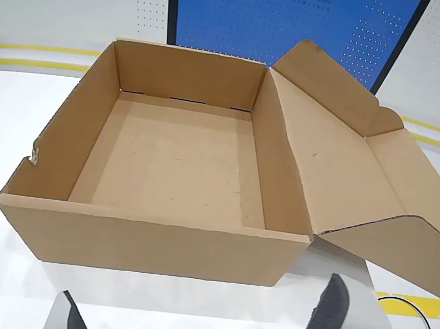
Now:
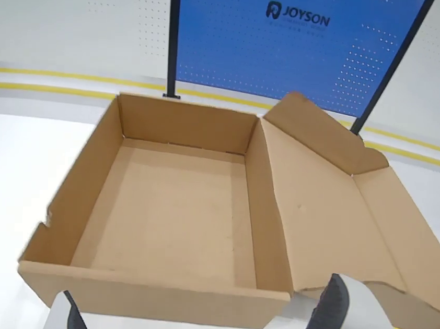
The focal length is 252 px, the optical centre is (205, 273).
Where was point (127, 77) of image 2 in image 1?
hidden
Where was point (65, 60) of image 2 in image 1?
[59, 33]
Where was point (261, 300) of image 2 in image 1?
[277, 243]
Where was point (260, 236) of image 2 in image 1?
[271, 189]
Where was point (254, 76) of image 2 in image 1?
[257, 51]
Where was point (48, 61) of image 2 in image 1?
[42, 35]
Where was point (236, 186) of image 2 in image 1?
[243, 143]
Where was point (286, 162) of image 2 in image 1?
[298, 112]
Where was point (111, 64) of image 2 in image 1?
[107, 37]
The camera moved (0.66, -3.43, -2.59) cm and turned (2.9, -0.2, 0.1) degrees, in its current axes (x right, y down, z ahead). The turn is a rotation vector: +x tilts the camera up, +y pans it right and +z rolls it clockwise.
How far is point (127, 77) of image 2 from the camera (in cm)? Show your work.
Match in image 1: hidden, so can't triangulate
Depth ≈ 170.8 cm
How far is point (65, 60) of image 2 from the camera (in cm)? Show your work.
Match in image 1: (59, 33)
Lens distortion: too large to triangulate
Depth ≈ 160.1 cm
